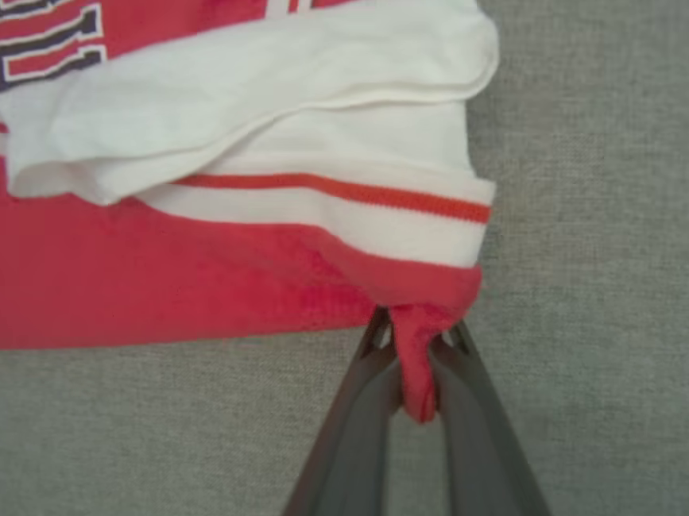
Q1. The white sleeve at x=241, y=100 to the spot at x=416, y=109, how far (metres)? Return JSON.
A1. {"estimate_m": 0.044}

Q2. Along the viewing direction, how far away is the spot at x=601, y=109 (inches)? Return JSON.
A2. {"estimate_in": 4.2}

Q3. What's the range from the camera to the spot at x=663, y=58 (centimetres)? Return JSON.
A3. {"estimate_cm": 10.4}

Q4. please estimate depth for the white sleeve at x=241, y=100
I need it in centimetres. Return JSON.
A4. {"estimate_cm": 10.4}

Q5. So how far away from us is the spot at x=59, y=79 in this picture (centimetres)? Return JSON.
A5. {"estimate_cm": 12.1}

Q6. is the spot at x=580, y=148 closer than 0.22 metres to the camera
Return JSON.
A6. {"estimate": true}

